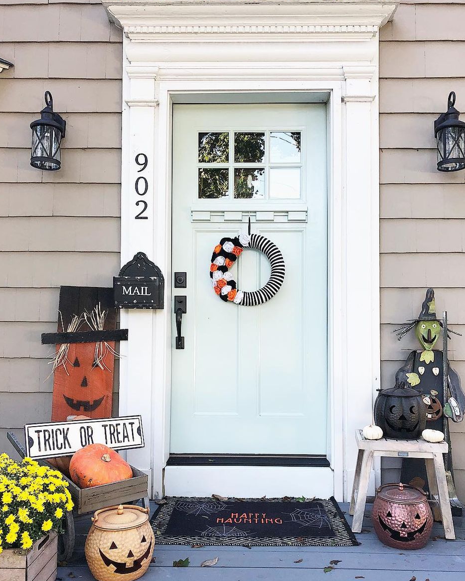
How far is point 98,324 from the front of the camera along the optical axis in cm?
267

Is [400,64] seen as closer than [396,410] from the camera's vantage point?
No

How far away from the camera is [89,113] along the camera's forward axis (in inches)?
107

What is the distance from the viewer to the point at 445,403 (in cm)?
248

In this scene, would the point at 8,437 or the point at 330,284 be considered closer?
the point at 8,437

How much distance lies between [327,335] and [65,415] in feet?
4.88

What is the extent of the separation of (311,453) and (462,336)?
1038 millimetres

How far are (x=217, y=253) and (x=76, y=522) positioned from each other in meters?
1.48

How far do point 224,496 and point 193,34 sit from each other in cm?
247

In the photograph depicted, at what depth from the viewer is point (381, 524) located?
211 centimetres

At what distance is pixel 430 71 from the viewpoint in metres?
2.66

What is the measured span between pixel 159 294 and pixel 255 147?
40.5 inches

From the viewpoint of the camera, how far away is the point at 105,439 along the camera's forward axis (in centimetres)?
227

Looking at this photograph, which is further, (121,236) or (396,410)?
(121,236)

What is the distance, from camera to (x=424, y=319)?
99.1 inches

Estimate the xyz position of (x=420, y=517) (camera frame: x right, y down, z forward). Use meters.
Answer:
(0.79, 0.95, 2.07)

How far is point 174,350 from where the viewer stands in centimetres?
281

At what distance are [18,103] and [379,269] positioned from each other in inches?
85.5

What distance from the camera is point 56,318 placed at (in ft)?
8.86

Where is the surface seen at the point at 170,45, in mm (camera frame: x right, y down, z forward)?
(-337, -1328, 2676)

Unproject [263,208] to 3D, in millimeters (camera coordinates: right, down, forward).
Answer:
(176, -465, 2815)
